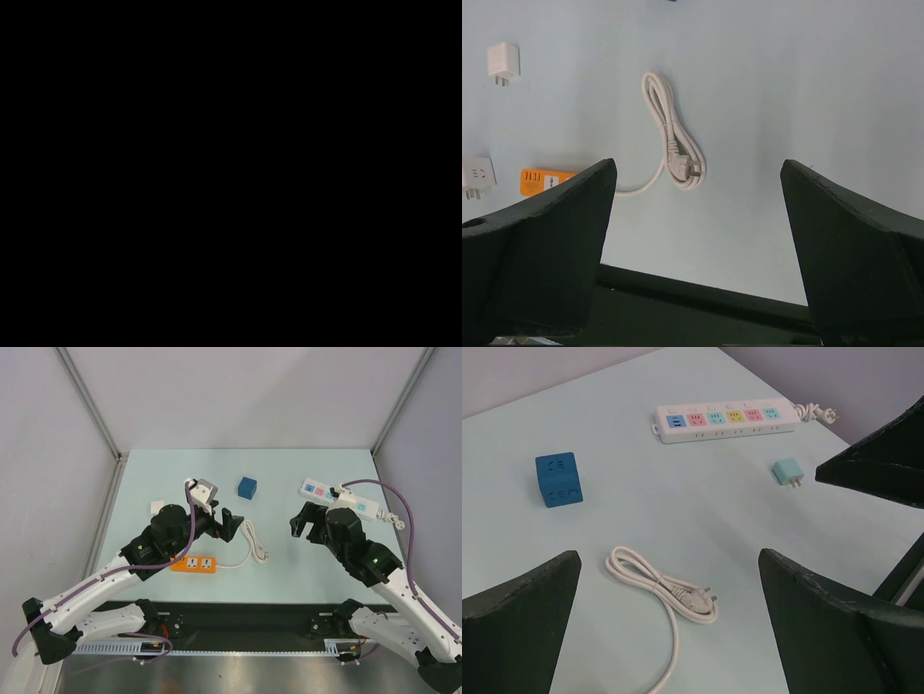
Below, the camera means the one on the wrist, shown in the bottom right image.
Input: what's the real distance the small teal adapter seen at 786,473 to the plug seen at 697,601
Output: 31.6cm.
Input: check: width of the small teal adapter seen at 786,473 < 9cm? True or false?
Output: True.
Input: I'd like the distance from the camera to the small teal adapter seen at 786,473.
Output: 58.9cm.
